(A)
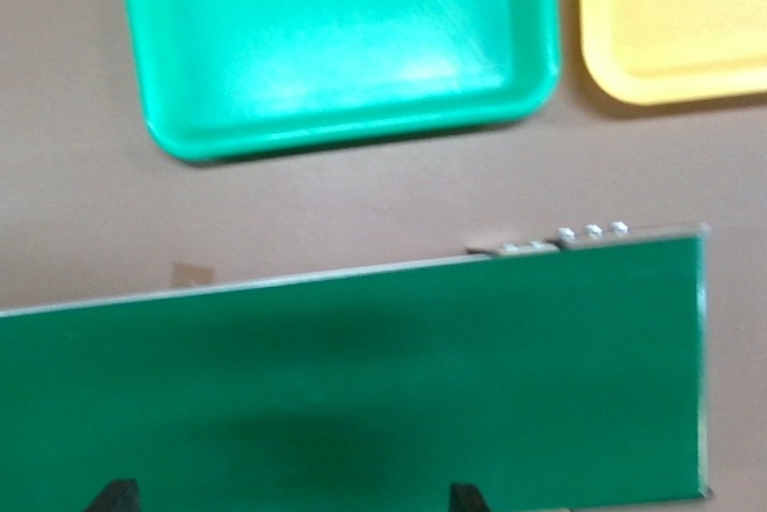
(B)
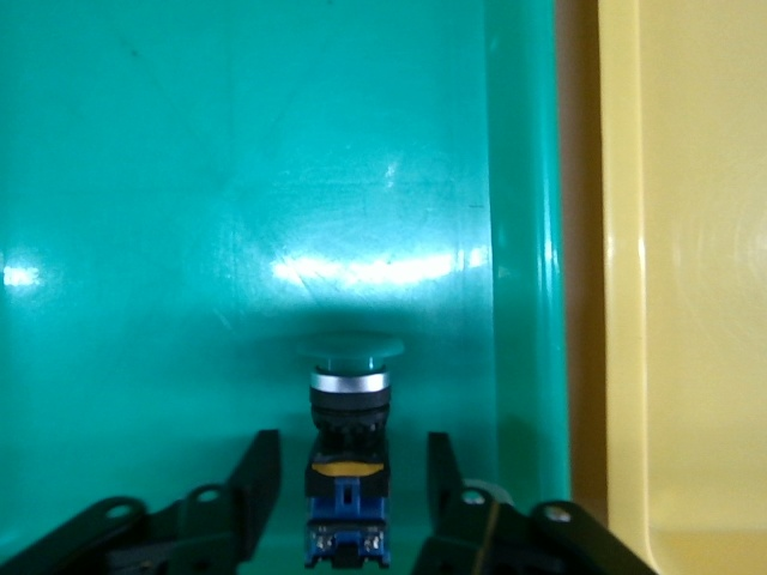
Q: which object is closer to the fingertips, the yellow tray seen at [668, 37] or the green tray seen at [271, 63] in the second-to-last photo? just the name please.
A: green tray
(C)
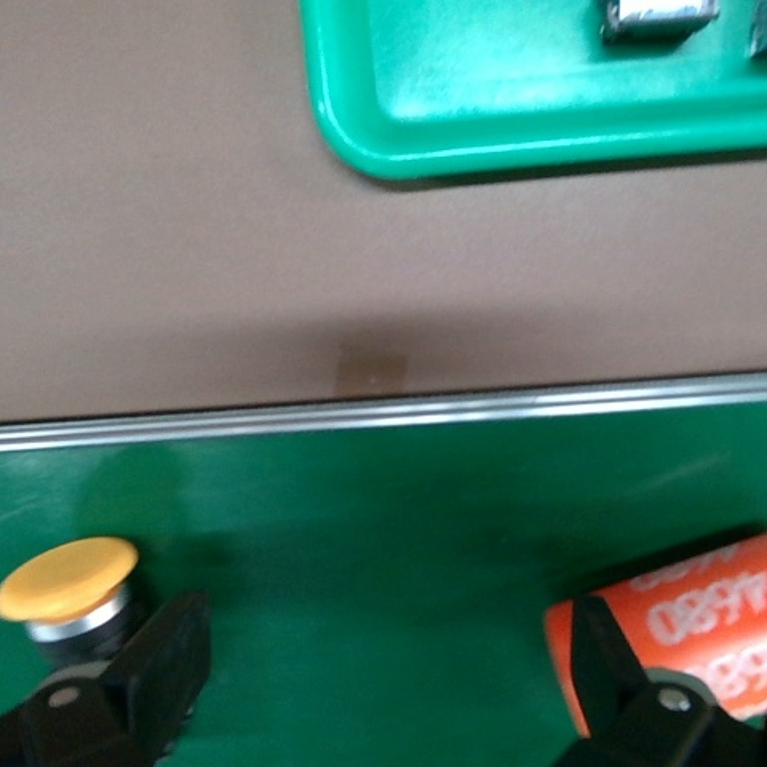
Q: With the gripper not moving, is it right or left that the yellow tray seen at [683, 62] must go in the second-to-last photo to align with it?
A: left
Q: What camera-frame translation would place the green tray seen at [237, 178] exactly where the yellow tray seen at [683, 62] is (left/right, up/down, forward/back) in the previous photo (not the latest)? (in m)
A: right 0.185, up 0.049 and forward 0.002
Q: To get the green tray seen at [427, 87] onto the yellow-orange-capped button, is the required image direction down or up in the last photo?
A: down
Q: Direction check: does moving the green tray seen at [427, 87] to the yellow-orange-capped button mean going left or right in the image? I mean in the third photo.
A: left
